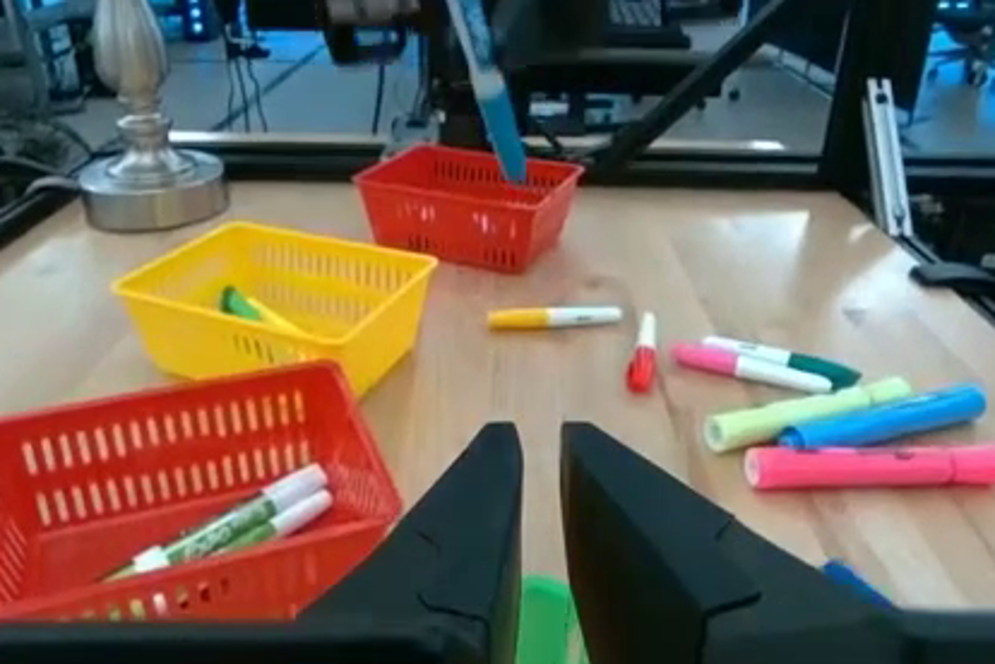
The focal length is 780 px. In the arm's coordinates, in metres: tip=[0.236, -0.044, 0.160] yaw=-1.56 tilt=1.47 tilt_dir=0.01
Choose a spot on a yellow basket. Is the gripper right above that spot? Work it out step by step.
Yellow basket: at (282, 294)
Where the gripper would land: below the picture
Error right in the picture: about -0.123 m
Error up in the picture: about 0.375 m
Picture right, in the arm's axes = (cos(yaw), sin(yaw)) = (cos(-1.56), sin(-1.56)) = (0.011, -1.000)
Picture up, in the arm's axes = (-sin(yaw), cos(yaw)) = (1.000, 0.011)
Move = error right * picture right + error up * picture up = -0.123 * (0.011, -1.000) + 0.375 * (1.000, 0.011) = (0.374, 0.127) m
Target = tip + move = (0.236, -0.044) + (0.374, 0.127) = (0.610, 0.083) m
Distance to move = sqrt(0.374^2 + 0.127^2) = 0.395 m
Lined up (within 0.02 m)? 0.395 >= 0.02, so no
